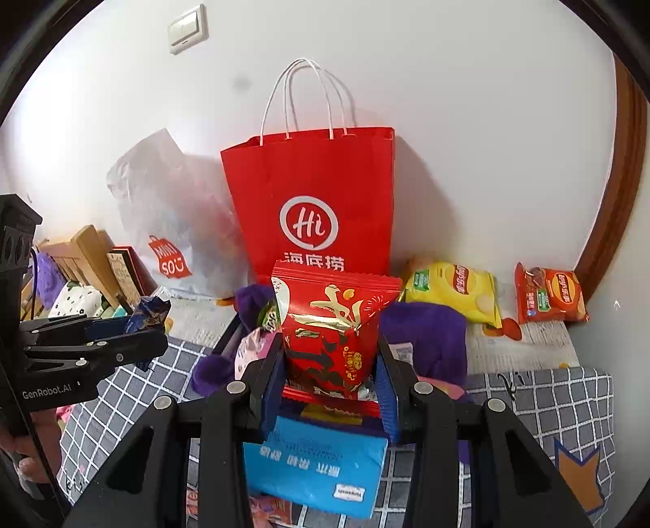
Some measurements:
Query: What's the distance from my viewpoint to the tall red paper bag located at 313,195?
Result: 0.305 metres
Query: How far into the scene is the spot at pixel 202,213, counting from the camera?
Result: 0.361 metres
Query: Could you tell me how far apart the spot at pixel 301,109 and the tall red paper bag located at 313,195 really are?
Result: 0.152 metres
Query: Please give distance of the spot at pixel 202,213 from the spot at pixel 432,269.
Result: 0.394 metres
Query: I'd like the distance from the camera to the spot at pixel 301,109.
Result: 0.315 metres
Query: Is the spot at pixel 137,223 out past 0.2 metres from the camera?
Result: Yes
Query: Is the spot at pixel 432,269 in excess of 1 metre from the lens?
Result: No
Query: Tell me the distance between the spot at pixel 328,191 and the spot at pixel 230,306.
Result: 0.285 metres
